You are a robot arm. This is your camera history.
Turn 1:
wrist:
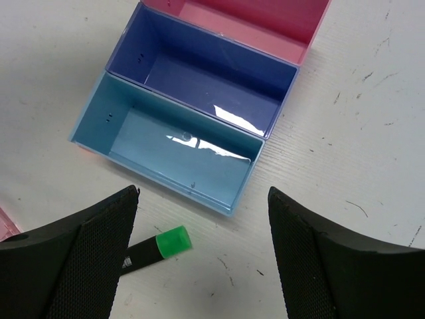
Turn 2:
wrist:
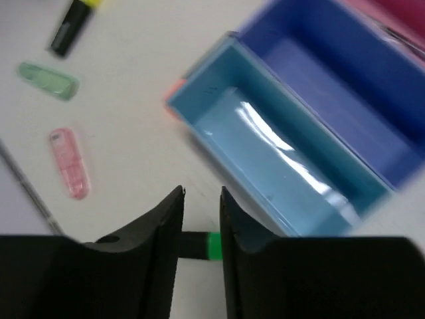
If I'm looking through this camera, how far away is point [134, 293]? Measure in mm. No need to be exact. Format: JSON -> {"result_mm": 60}
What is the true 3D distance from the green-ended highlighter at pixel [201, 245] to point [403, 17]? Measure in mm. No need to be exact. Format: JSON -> {"result_mm": 288}
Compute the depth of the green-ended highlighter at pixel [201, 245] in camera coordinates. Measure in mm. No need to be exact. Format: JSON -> {"result_mm": 255}
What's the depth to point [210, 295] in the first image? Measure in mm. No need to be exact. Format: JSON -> {"result_mm": 288}
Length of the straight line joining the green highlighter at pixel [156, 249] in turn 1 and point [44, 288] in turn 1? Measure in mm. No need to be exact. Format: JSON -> {"result_mm": 224}
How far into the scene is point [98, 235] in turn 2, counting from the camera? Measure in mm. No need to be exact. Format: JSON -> {"result_mm": 290}
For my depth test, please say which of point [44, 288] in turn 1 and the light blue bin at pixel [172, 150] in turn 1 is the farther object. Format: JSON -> {"result": "light blue bin at pixel [172, 150] in turn 1"}
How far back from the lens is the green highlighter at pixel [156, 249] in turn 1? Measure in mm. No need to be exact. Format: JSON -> {"result_mm": 282}
